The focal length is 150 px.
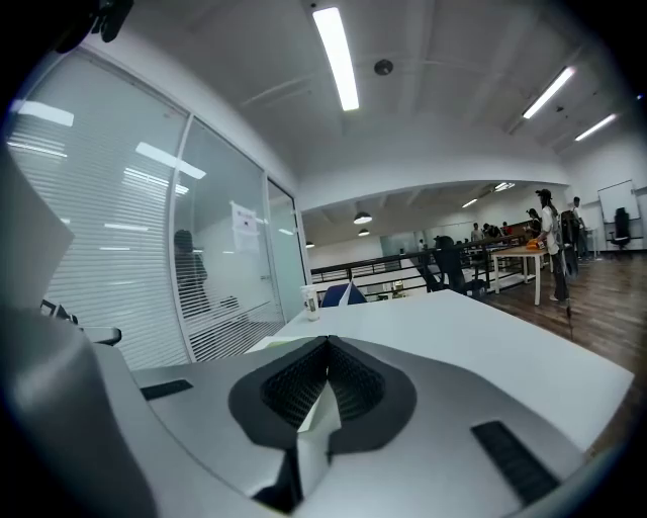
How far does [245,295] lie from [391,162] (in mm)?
2852

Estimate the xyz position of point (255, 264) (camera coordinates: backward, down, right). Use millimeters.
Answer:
(-1378, 60, -677)

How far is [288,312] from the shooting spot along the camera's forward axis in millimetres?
1885

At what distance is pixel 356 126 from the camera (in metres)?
2.112

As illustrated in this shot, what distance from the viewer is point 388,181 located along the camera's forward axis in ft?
7.462

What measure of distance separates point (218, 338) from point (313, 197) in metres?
2.413

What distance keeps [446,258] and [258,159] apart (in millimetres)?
2623

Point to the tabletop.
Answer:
(485, 335)

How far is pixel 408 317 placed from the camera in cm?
59.4

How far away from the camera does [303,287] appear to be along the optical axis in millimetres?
829

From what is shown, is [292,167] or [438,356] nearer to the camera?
[438,356]

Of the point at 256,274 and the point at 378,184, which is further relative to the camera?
the point at 378,184

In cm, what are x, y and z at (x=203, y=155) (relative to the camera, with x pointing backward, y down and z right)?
(-83.4, -77.4, -92.2)

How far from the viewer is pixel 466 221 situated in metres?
3.309

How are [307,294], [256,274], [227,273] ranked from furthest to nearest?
[256,274] > [227,273] > [307,294]

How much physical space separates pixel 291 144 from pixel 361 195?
157.6cm

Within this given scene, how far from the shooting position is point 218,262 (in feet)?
3.219

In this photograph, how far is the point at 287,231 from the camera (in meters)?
2.224
